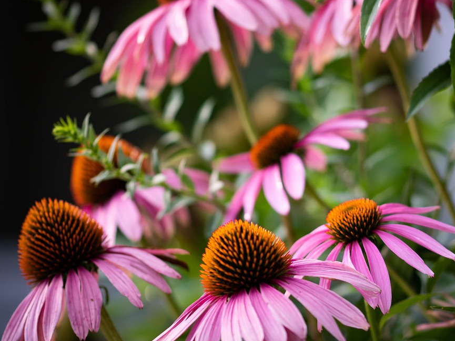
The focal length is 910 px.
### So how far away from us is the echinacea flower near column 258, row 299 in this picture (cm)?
The depth is 32.2 cm.

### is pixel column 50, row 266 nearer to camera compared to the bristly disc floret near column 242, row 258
no

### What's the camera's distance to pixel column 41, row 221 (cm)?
About 40.1 cm.

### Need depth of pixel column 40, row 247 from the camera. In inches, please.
15.5 in, roughly.

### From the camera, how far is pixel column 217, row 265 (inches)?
About 13.2 in from the camera.

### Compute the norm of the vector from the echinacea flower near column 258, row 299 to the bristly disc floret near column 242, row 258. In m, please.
Somewhere around 0.016 m.

